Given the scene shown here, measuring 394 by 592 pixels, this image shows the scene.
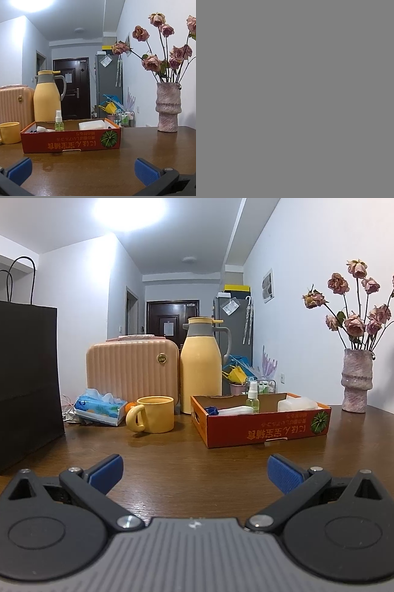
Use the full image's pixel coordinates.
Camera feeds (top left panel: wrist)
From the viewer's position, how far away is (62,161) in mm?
403

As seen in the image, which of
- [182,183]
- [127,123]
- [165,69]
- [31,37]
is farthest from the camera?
[31,37]

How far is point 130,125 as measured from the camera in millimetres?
2289

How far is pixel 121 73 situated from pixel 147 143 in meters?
2.880

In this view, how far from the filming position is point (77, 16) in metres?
3.306

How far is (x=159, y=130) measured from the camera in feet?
2.466

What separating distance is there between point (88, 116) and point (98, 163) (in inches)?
183.29

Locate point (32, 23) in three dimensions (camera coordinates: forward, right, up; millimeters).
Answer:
(3275, -1518, 1877)

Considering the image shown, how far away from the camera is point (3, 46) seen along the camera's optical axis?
110.36 inches

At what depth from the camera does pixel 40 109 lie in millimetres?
720

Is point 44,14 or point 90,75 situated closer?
point 44,14

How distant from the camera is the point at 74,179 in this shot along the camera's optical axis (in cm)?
30.5

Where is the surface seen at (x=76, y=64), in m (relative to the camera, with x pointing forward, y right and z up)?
(5.026, -0.689, 1.083)

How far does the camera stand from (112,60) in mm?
3339

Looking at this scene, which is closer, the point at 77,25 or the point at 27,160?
the point at 27,160

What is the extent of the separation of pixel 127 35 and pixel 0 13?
2.560m

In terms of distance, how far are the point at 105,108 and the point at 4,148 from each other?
2.591 m
